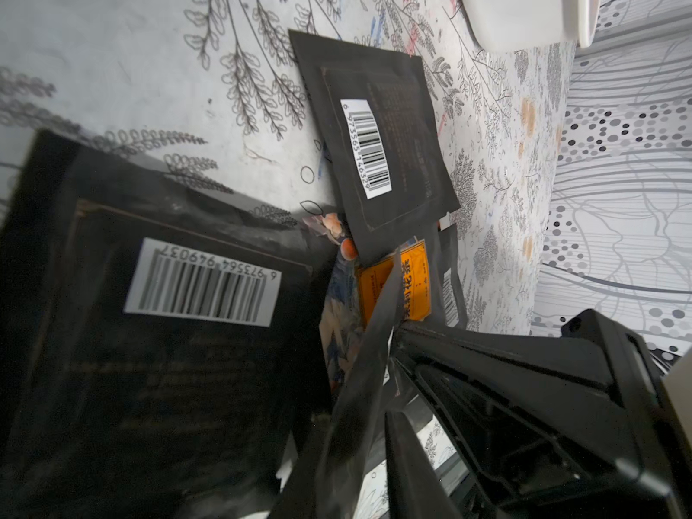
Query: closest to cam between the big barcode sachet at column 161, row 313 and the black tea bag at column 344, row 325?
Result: The big barcode sachet is in front.
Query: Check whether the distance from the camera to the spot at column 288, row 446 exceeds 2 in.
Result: Yes.
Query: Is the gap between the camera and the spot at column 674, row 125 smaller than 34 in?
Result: Yes.
